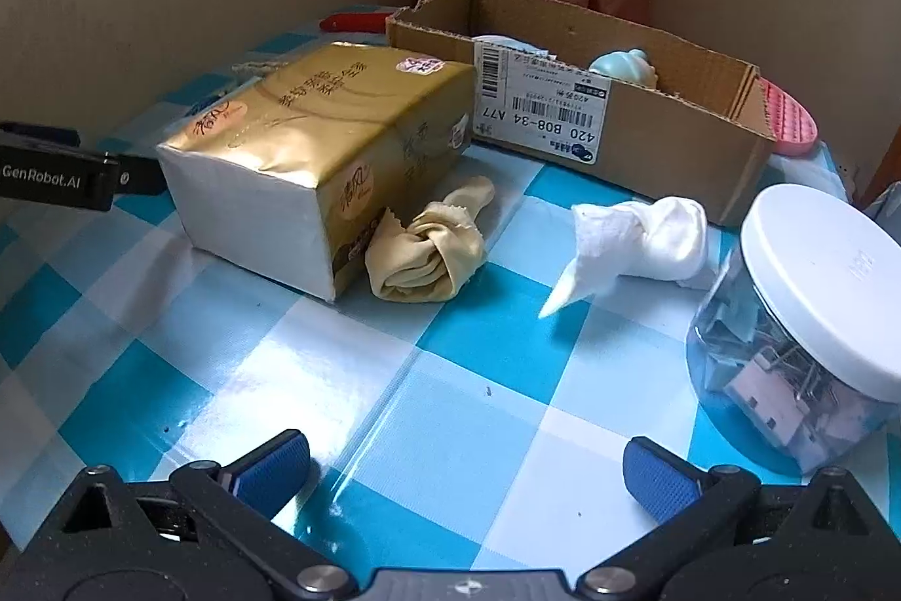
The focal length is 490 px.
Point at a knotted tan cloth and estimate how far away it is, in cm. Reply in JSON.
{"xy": [430, 248], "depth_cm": 18.4}
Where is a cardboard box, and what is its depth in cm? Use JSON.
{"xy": [649, 130], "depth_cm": 22.7}
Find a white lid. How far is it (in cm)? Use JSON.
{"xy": [833, 308], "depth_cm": 11.9}
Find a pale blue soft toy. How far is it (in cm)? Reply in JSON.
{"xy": [623, 65], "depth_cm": 28.4}
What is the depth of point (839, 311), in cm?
11.9
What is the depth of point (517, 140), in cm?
26.6
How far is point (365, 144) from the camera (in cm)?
16.9
